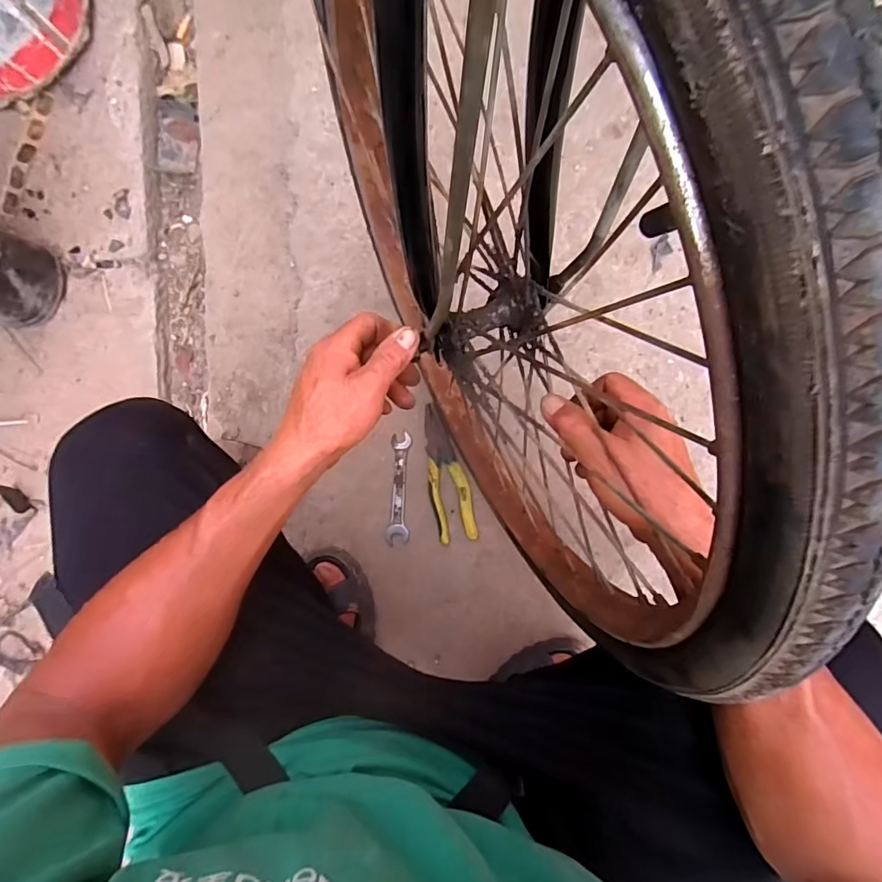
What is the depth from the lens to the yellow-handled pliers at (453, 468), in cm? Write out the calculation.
Edge pixels: (426, 404), (449, 543)
Actual size parallel to the image plane ≈ 19.8 cm
Size in the image = sqrt((449 - 426)^2 + (543 - 404)^2) = 141 px
Focal length ≈ 490 px
Depth = focal length * actual size / size in the image = 490 * 19.8 / 141 = 68.8 cm
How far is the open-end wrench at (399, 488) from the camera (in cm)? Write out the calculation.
Edge pixels: (400, 432), (397, 546)
Actual size parallel to the image plane ≈ 16.5 cm
Size in the image = sqrt((400 - 397)^2 + (546 - 432)^2) = 114 px
Depth = focal length * actual size / size in the image = 490 * 16.5 / 114 = 70.9 cm
